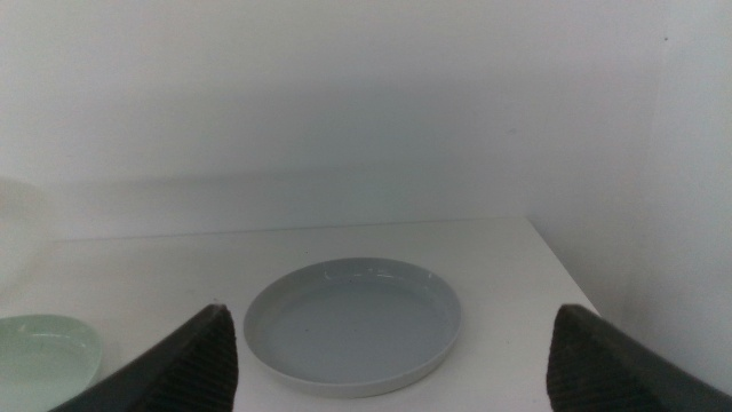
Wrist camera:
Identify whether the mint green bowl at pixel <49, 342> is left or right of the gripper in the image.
Left.
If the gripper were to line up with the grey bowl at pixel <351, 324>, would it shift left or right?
Left.
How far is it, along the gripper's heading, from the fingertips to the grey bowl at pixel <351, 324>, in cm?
29.2 cm.
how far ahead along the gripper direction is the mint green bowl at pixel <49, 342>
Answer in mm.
283 mm.
